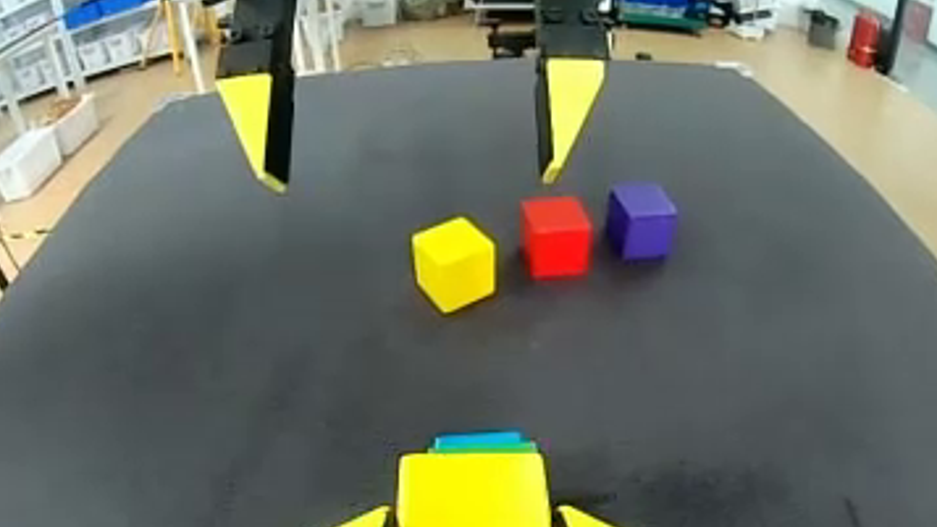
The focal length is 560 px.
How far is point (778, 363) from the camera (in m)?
0.242
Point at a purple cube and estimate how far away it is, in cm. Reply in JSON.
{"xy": [639, 208], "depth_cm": 28.9}
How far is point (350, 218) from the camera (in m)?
0.333
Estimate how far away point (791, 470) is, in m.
0.199
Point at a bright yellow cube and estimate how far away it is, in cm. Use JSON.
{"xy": [473, 517], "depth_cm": 10.2}
